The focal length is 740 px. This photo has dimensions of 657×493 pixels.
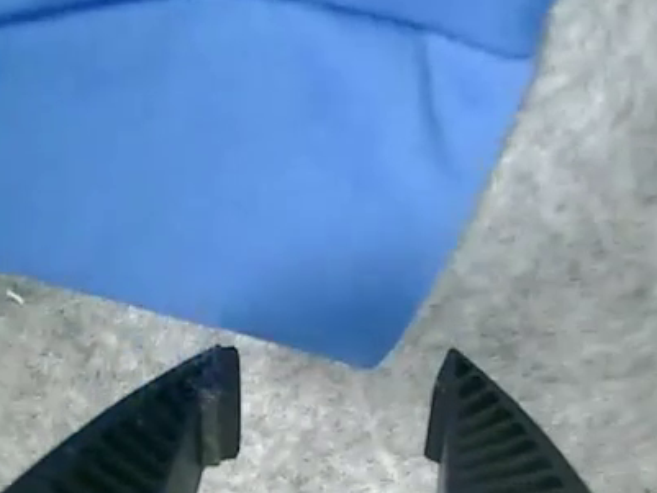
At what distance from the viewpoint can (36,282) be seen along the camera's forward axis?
5.37 inches

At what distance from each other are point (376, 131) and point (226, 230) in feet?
0.105

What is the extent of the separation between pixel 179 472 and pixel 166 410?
1.1 cm

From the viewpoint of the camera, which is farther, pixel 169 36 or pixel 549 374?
pixel 549 374

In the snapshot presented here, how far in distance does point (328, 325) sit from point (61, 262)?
5.2cm

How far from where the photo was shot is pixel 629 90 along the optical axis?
12.8 cm

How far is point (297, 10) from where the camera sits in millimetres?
119

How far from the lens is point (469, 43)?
123 millimetres

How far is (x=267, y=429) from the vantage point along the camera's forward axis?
0.501ft

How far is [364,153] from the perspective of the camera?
0.129 meters

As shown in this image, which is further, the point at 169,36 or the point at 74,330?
the point at 74,330

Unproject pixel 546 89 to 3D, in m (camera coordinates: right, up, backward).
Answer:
(0.037, 0.027, -0.127)

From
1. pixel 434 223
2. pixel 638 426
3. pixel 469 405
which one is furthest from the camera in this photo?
pixel 638 426

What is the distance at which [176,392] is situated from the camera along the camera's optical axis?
0.386ft

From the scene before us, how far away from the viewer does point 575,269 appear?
0.463 ft

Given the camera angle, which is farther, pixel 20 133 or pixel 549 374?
pixel 549 374

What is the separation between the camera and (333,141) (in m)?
0.128

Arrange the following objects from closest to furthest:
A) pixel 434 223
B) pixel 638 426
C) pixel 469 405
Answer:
1. pixel 469 405
2. pixel 434 223
3. pixel 638 426

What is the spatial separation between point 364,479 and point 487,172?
0.071m

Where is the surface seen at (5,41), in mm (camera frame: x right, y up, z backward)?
(-53, 33, -119)

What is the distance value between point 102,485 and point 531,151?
3.48 inches

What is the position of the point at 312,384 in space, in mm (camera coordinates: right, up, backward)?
(-3, -28, -148)

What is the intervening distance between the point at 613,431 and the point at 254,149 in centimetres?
9.5
